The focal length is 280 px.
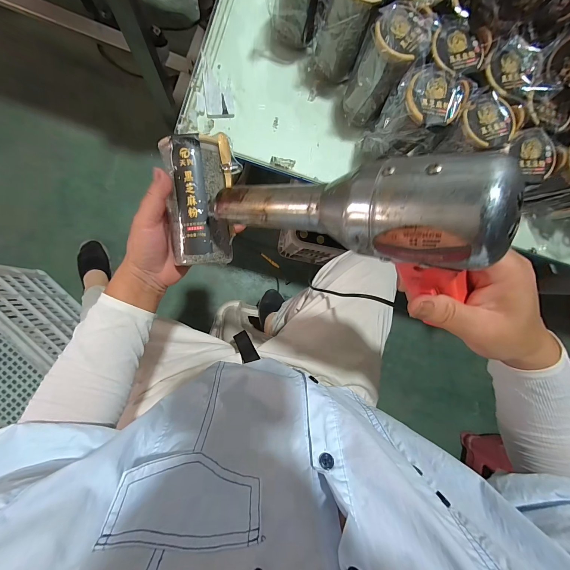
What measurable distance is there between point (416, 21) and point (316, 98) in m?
0.16

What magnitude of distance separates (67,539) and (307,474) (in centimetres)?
15.7

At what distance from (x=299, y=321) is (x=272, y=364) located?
0.18 m

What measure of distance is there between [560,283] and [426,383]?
0.64 m

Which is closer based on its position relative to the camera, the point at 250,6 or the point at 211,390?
the point at 211,390

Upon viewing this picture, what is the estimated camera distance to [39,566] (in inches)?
5.92

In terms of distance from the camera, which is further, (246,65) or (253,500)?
(246,65)

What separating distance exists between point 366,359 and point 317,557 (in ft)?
1.04

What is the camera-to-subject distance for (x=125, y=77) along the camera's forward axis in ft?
3.16

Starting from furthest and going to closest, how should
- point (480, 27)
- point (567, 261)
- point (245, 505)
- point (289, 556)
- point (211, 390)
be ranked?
point (567, 261) > point (480, 27) > point (211, 390) > point (245, 505) > point (289, 556)

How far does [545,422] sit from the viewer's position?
0.764 ft

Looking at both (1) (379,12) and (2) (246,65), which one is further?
(2) (246,65)

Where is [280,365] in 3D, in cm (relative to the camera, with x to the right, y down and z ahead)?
(-0.5, 9.4, 33.4)

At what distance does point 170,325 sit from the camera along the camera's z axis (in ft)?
1.91

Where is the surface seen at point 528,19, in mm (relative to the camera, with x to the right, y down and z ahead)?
(287, -314, 326)

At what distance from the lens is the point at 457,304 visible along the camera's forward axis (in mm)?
181

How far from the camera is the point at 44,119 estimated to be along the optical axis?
2.864 ft

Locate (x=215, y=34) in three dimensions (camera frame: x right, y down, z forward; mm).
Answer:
(-104, -375, 410)

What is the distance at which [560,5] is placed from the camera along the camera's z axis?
308 mm

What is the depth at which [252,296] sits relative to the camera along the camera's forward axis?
1.02 meters

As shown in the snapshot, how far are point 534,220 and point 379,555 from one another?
0.55 metres

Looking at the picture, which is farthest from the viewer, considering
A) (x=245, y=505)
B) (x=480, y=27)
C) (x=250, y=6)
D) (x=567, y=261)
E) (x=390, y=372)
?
(x=390, y=372)

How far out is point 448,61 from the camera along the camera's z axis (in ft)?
1.05
